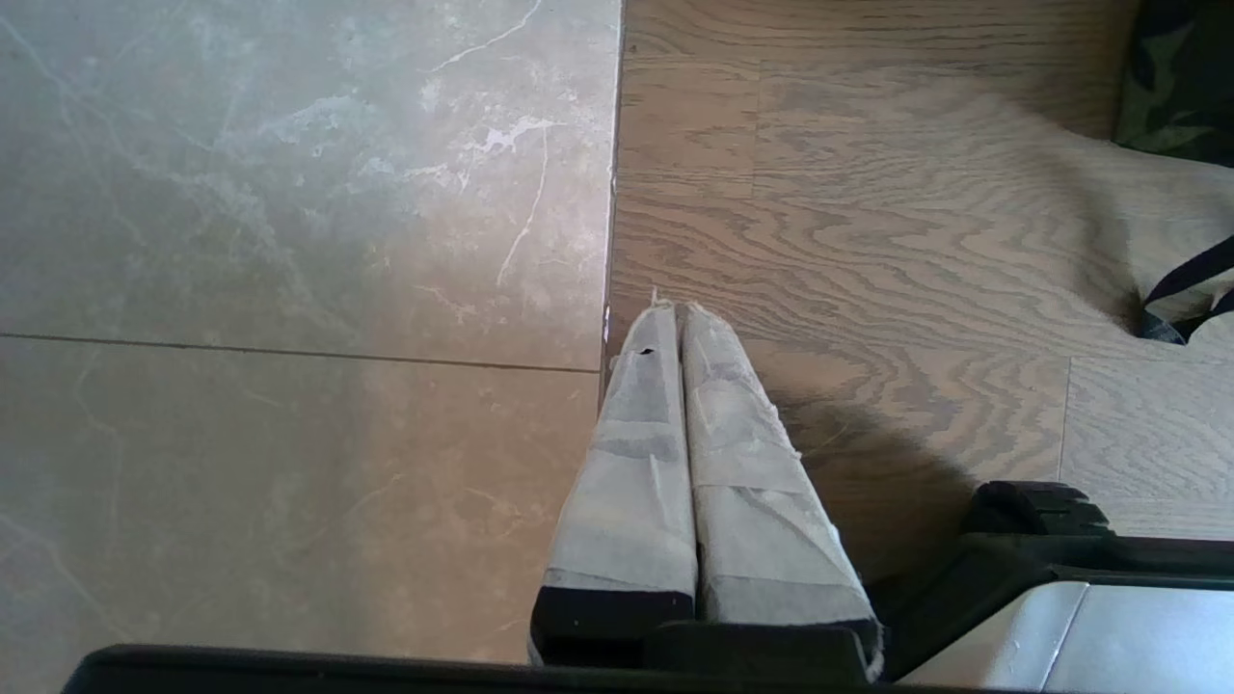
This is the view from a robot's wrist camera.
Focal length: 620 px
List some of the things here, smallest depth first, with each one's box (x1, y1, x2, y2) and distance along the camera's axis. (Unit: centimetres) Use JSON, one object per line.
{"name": "camouflage bag", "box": [1113, 0, 1234, 345], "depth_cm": 50.3}
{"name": "black strap", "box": [1139, 236, 1234, 345], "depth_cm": 54.0}

